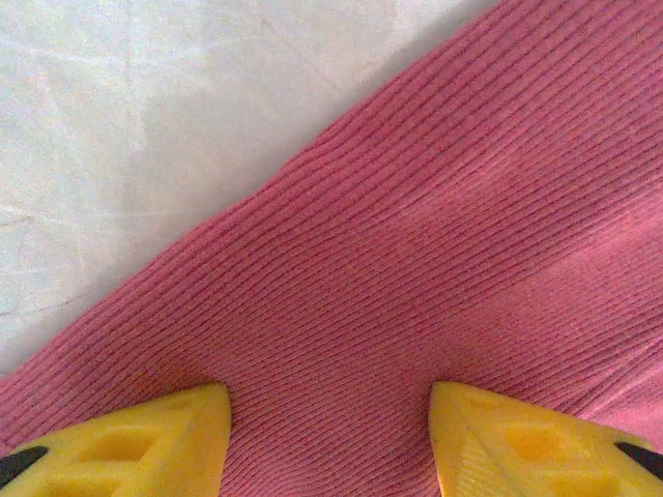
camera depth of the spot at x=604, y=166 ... 2.7 inches
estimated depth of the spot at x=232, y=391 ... 3.5 inches
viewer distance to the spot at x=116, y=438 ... 2.8 inches
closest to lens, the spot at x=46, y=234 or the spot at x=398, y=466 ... the spot at x=46, y=234
